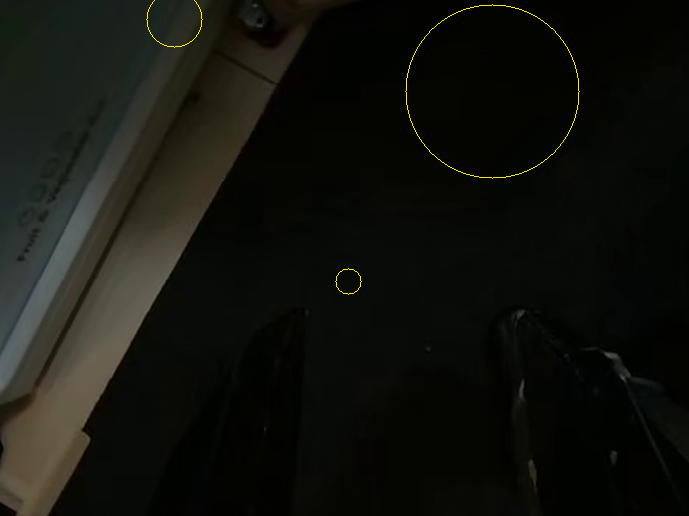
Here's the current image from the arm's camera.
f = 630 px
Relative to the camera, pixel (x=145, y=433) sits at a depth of 65.6 centimetres.
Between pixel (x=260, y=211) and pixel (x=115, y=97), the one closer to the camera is pixel (x=115, y=97).
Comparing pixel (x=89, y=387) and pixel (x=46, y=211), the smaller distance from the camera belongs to pixel (x=46, y=211).
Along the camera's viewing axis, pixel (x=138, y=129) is 56.9 centimetres out.
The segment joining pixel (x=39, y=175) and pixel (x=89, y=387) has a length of 25.3 centimetres.
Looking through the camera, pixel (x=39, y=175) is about 50.4 centimetres away.
